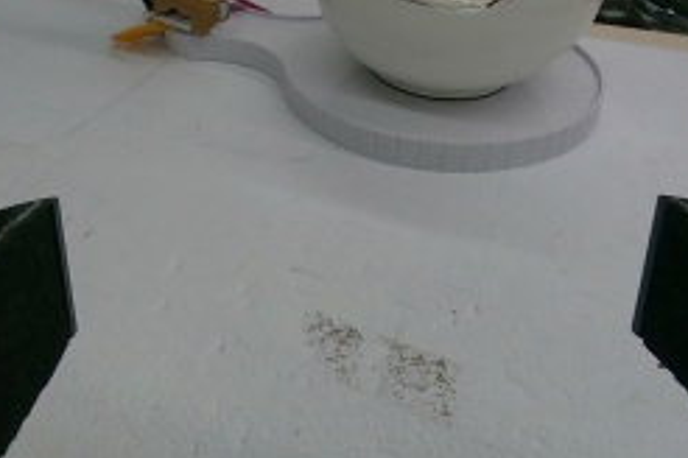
<question>longest dimension the small dark speckle at (378,353)
(in metres)</question>
<answer>0.049 m</answer>
<question>Give the depth of the small dark speckle at (378,353) relative to the camera. (in metres)</question>
<answer>0.195 m</answer>
